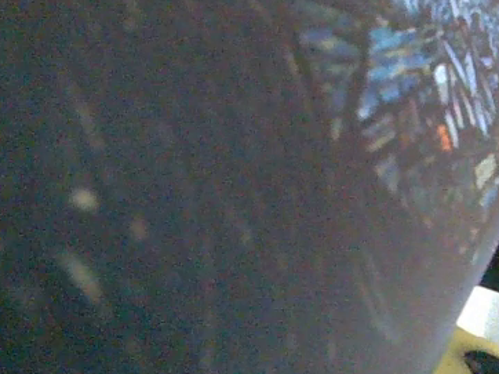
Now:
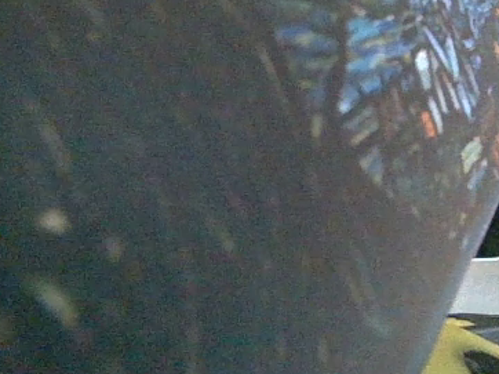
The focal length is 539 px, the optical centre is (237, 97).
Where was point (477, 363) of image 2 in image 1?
on the gripper
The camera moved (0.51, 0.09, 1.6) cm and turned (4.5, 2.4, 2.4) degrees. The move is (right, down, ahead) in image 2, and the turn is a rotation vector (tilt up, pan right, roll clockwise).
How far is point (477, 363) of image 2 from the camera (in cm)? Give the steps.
In image 1: it moves with the camera, so can't triangulate
Depth ≈ 6.1 cm
